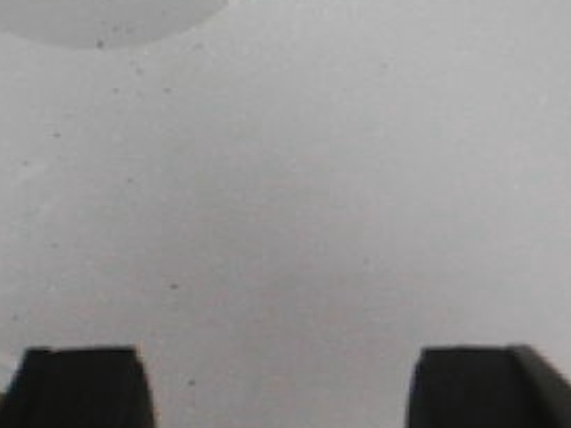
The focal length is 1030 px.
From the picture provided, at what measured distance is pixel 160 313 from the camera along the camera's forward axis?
31.2 centimetres

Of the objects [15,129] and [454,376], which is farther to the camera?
[15,129]

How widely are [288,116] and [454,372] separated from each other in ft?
0.753

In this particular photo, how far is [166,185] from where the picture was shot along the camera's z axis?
12.71 inches

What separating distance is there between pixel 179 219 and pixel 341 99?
0.065m

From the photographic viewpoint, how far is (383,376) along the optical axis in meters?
0.308

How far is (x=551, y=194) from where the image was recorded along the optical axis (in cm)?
32.4

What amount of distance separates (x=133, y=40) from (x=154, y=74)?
0.55 inches

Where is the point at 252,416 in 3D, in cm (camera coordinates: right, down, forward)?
(-1.0, 5.9, 30.5)

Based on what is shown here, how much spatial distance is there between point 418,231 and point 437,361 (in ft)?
0.702

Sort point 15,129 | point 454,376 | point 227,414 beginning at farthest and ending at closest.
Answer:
1. point 15,129
2. point 227,414
3. point 454,376

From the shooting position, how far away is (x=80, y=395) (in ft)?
0.330

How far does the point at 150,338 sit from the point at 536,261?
0.119 m

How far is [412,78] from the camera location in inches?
13.12

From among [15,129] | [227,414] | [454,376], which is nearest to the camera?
[454,376]

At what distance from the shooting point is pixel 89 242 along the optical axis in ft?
1.041

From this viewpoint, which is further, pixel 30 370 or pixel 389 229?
pixel 389 229

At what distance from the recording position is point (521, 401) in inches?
3.96

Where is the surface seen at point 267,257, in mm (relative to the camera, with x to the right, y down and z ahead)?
(-5, 13, 317)

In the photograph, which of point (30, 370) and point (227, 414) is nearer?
point (30, 370)

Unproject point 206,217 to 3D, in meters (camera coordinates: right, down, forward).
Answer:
(-0.024, 0.001, 0.320)

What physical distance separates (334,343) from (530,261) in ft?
0.212

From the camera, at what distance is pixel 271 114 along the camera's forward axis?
330 millimetres
